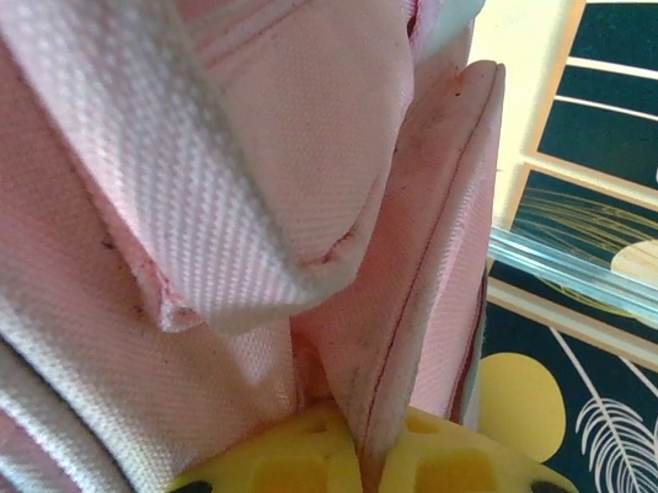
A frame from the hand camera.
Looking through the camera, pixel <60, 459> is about 69 millimeters away.
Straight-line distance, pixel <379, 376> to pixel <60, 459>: 47 millimeters.
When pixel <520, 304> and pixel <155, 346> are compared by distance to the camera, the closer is pixel <155, 346>.
